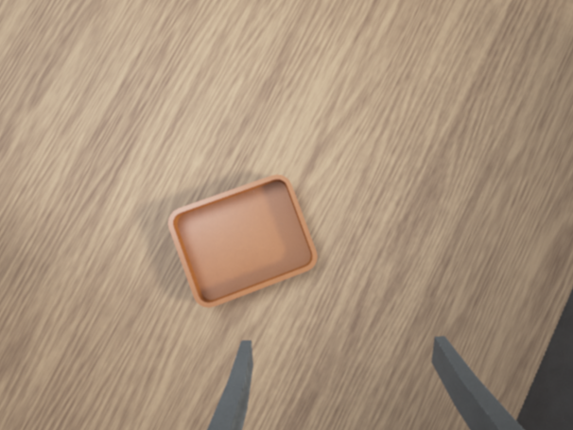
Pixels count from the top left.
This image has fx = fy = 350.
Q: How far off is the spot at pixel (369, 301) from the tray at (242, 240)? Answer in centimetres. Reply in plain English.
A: 10.8 centimetres
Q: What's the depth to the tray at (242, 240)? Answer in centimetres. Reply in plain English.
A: Roughly 26.6 centimetres from the viewpoint.
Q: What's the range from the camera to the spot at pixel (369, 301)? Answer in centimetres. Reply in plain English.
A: Approximately 27.2 centimetres.
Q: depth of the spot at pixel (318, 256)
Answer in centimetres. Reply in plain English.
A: Maybe 27.2 centimetres.
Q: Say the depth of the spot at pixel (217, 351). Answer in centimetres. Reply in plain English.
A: Approximately 26.4 centimetres.
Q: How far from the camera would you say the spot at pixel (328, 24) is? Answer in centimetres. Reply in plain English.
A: 28.3 centimetres, roughly.
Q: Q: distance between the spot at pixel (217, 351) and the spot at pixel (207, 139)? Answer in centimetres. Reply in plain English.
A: Looks like 16.0 centimetres.
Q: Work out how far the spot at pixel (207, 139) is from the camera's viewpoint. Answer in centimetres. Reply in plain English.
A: It's roughly 27.2 centimetres from the lens.
